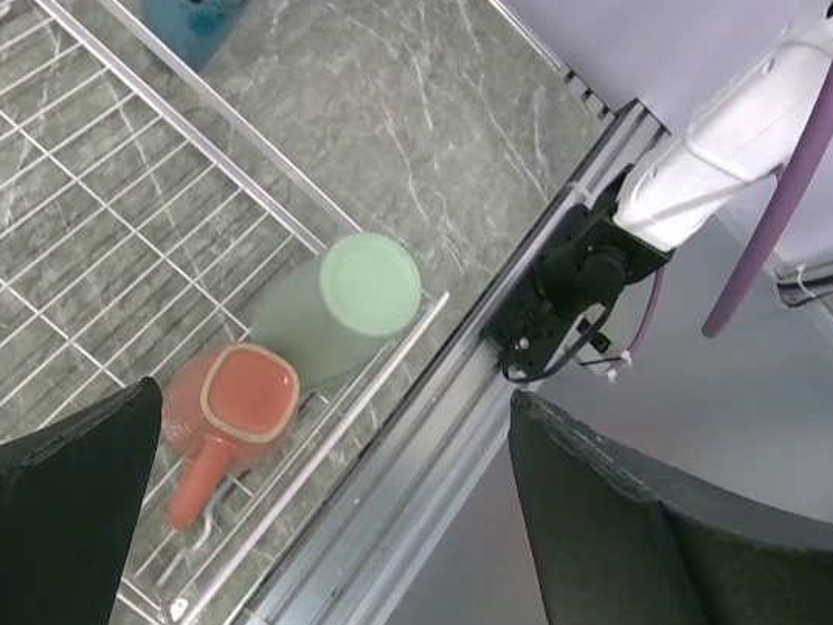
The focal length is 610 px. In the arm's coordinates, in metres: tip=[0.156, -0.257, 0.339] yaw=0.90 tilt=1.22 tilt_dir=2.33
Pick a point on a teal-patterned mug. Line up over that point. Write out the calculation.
Teal-patterned mug: at (193, 5)
Where the gripper would land: (210, 463)
Offset right in the image ≈ -0.037 m
Offset up in the image ≈ 0.332 m
Image right, in the arm's axes = (cos(yaw), sin(yaw)) = (cos(0.90), sin(0.90)) = (0.622, 0.783)
Image up, in the arm's axes = (-sin(yaw), cos(yaw)) = (-0.783, 0.622)
Move = offset right * image right + offset up * image up = -0.037 * (0.622, 0.783) + 0.332 * (-0.783, 0.622) = (-0.283, 0.178) m
Target = tip + move = (0.156, -0.257) + (-0.283, 0.178) = (-0.127, -0.079) m
Length of the move = sqrt((-0.283)^2 + 0.178^2) = 0.334 m
Lined up to begin with (within 0.02 m)? 0.334 >= 0.02, so no
